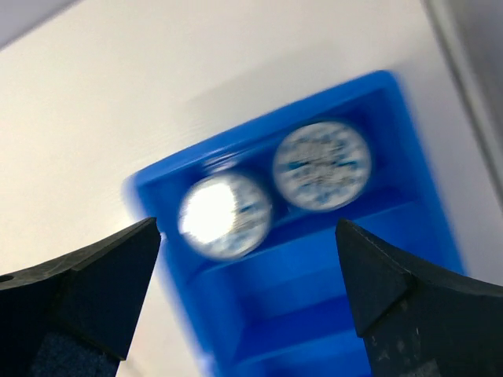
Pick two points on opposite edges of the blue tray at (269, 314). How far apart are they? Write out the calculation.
True size ≈ 19.3 cm
Edges: (180, 300), (436, 195)
Apparent size = √((436 − 180)² + (300 − 195)²) = 277 px
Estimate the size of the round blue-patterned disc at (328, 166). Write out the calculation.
True size ≈ 6.5 cm
Edges: (273, 166), (371, 166)
Apparent size = 371 − 273 = 98 px
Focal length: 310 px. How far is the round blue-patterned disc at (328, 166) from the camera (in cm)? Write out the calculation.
Depth = focal length × true size / apparent size = 310 × 6.5 / 98 = 20.6 cm
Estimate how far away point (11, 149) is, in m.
0.335
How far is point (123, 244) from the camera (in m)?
0.111
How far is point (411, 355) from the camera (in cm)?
7.6
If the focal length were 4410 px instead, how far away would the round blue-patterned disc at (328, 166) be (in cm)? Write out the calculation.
Depth = focal length × true size / apparent size = 4410 × 6.5 / 98 = 292.5 cm
